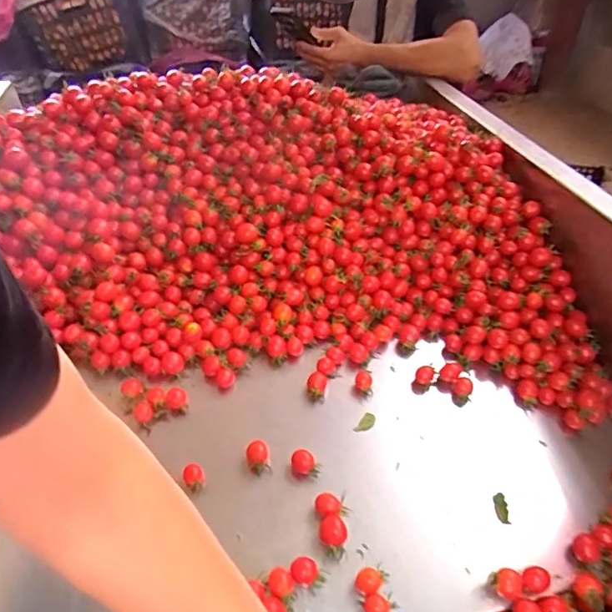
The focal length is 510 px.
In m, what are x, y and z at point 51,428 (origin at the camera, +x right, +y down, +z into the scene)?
(-0.147, 0.071, 0.301)

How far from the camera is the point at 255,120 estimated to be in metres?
0.834

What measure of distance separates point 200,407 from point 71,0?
160.3 cm

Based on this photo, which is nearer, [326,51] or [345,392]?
[345,392]

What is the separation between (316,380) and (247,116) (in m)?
0.447

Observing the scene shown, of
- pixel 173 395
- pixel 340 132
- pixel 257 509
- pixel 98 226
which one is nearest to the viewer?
pixel 257 509

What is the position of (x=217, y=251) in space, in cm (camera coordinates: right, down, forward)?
(-13.6, -8.3, 79.5)

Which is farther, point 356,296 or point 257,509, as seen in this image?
point 356,296

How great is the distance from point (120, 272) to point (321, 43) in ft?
2.397

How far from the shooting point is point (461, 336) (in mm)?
734

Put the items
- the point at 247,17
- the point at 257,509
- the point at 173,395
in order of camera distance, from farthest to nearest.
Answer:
the point at 247,17, the point at 173,395, the point at 257,509

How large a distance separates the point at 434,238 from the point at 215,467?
47.7 centimetres

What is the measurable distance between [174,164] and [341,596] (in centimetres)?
63.9

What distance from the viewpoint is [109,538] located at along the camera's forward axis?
31.4 cm

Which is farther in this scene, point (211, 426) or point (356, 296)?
point (356, 296)

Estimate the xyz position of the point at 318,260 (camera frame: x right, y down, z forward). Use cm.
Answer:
(1.9, -6.8, 77.1)

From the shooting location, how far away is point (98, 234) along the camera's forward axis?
2.493 feet

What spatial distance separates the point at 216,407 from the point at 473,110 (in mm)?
726

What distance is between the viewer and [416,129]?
2.879 ft

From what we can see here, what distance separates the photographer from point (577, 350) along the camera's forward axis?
0.684 m

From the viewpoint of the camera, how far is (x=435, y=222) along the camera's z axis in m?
0.795

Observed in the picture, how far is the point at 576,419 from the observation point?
2.114ft

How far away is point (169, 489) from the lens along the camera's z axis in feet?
1.112
